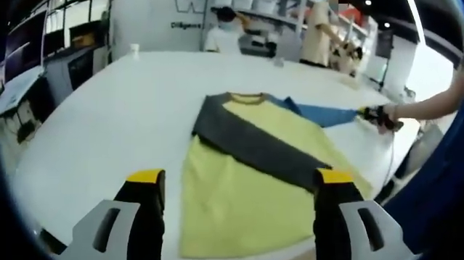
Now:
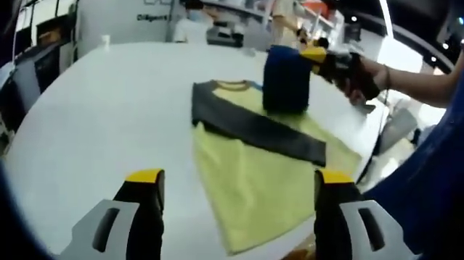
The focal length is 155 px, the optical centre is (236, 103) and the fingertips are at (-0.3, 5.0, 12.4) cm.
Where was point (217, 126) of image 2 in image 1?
[212, 141]
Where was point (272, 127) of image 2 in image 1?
[272, 145]
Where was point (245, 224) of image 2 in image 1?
[206, 238]
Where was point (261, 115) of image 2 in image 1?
[265, 131]
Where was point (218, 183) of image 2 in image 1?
[195, 197]
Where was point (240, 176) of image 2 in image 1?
[218, 192]
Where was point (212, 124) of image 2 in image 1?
[207, 139]
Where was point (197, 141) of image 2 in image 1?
[189, 154]
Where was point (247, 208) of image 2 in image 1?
[214, 224]
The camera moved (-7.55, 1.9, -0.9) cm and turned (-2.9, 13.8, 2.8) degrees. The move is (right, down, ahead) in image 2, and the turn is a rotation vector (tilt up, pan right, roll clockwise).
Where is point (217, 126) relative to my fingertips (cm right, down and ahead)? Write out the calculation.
Match in image 1: (212, 141)
Lens distortion: small
Without the rotation = (212, 141) rotated by (2.9, -13.8, -2.8) degrees = (174, 137)
Disparity in x = 174 − 217 = -43 px
Pixels from centre = 174 − 236 = -62 px
Depth = (focal length × move right − pixels from centre × move ahead) / disparity = (155 × (-7.55) − (-62) × (-0.9)) / (-43) = (-1170.25 − 55.8) / (-43) = -1226.05 / (-43) = 28.5 cm
Right of the camera = (x − centre x) × depth / focal length = (217 − 236) × 28.5 / 155 = -3.5 cm
Down from the camera = (y − centre y) × depth / focal length = (126 − 103) × 28.5 / 155 = 4.2 cm
Offset = (right, down, depth) − fingertips = (-3.5, 4.2, 28.5) − (-0.3, 5.0, 12.4) = (-3.2, -0.8, 16.1) cm
Between the fingers? no
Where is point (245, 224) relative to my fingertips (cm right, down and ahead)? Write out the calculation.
Match in image 1: (206, 238)
Lens distortion: too large to triangulate
Depth by eye ≈ 14.4 cm
Right of the camera ≈ 1.2 cm
Down from the camera ≈ 14.5 cm
Offset = (right, down, depth) − fingertips = (1.2, 14.5, 14.4) − (-0.3, 5.0, 12.4) = (1.5, 9.5, 2.0) cm
Between the fingers? no
